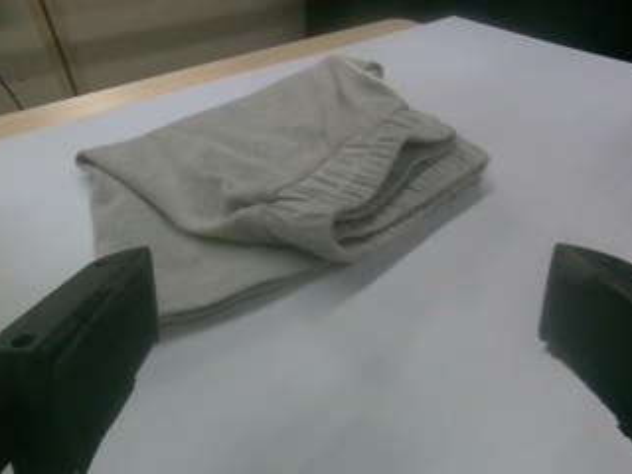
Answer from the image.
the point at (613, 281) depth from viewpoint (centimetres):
7
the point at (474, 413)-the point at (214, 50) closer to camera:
point at (474, 413)
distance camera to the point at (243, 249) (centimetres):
24
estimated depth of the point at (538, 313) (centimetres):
21
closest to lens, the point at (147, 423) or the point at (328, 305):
point at (147, 423)
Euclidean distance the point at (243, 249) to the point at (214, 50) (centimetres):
153
